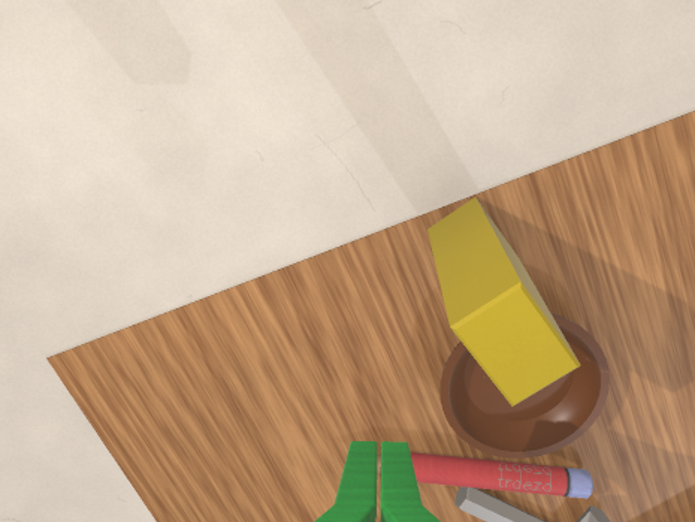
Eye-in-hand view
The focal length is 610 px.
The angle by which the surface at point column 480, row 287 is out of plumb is 0°.
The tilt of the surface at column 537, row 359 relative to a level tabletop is 0°.
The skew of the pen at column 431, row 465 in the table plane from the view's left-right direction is 6°.
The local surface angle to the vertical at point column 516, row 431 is 47°.
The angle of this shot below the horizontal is 67°.
